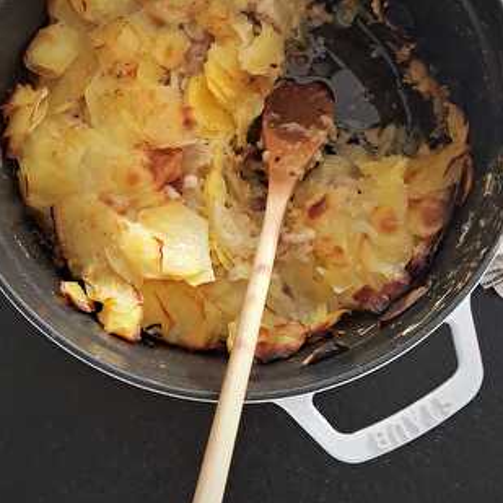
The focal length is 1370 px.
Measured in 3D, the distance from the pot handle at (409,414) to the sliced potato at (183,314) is 0.116 m.
